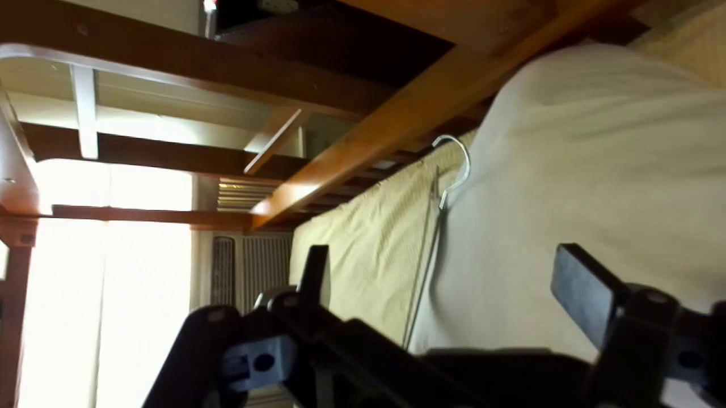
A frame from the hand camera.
1. Compute the depth difference, the spot at (x=181, y=47) minus the large white pillow at (x=556, y=215). Give it in cm.
18.5 cm.
2. Compute the depth difference, the spot at (x=8, y=271) minus the spot at (x=177, y=392). Give it in cm.
79.6 cm.
3. Compute the depth difference, the spot at (x=414, y=132) minus the spot at (x=450, y=292). Give it in cm.
19.6 cm.
4. Compute the depth difference, the spot at (x=481, y=268) minus the spot at (x=630, y=229). Give it in cm.
9.3 cm.
